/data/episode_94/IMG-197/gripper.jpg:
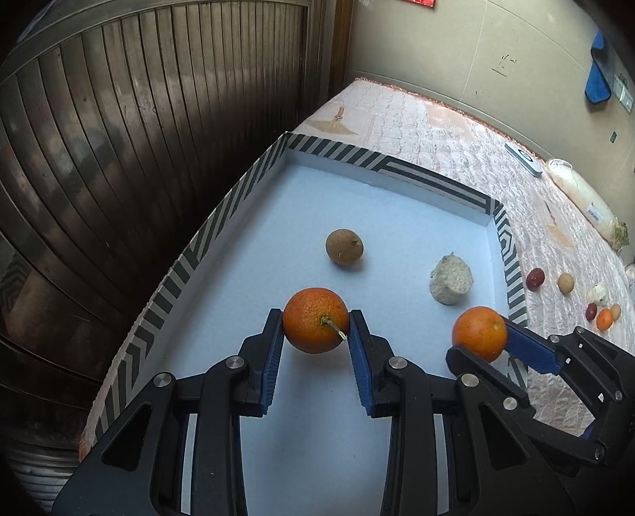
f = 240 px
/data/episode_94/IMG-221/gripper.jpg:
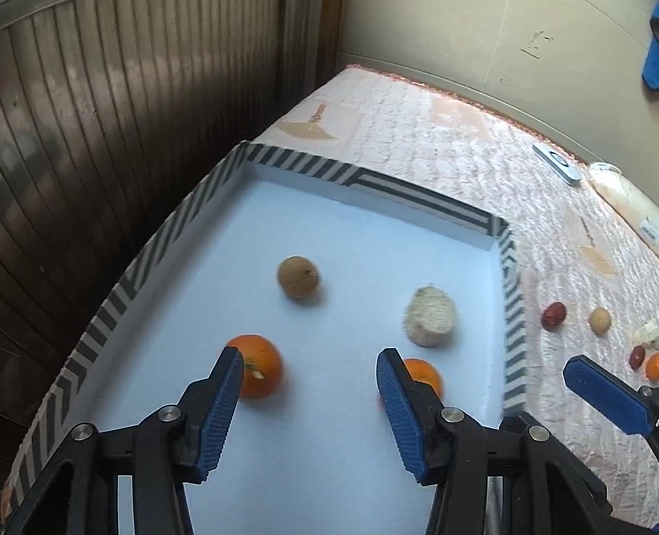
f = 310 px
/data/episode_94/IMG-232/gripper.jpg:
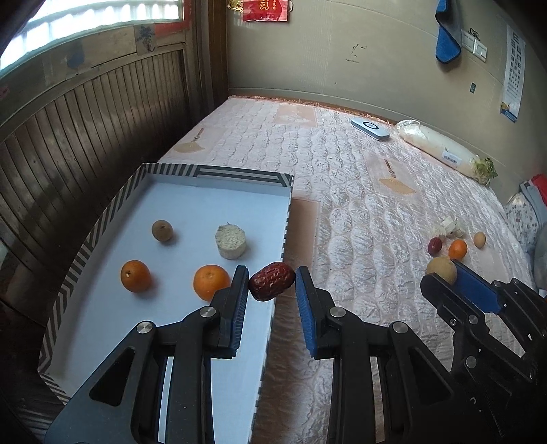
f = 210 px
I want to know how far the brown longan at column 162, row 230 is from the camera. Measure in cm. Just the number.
21.0
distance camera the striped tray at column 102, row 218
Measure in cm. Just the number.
19.9
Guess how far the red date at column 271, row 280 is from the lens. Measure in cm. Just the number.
11.4
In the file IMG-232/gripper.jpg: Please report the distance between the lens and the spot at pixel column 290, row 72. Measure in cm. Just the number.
63.1
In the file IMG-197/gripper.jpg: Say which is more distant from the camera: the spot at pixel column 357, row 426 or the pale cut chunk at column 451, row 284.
pale cut chunk at column 451, row 284
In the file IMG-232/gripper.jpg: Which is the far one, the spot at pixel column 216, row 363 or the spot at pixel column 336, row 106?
spot at pixel column 336, row 106
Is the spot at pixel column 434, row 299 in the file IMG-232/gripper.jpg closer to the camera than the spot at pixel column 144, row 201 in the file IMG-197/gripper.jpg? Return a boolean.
True
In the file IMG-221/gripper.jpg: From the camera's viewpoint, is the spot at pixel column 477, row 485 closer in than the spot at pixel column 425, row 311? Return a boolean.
True
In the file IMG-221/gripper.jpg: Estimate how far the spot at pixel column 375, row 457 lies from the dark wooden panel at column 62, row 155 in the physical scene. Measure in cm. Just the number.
32.2
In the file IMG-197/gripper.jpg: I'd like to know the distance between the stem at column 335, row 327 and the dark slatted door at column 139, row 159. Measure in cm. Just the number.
25.4
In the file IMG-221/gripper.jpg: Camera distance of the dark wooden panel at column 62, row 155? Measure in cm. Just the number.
17.8
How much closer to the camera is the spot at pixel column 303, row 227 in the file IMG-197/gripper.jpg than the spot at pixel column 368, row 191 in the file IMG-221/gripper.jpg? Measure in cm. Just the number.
4.5
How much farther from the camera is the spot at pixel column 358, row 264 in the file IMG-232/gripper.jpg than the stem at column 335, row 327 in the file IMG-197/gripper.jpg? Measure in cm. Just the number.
11.2
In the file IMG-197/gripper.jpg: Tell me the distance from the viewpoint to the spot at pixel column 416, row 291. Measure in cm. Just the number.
16.5
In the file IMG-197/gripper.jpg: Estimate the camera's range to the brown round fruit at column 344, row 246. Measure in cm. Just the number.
15.7
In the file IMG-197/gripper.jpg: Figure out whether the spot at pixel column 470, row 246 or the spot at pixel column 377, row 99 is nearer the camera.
spot at pixel column 470, row 246
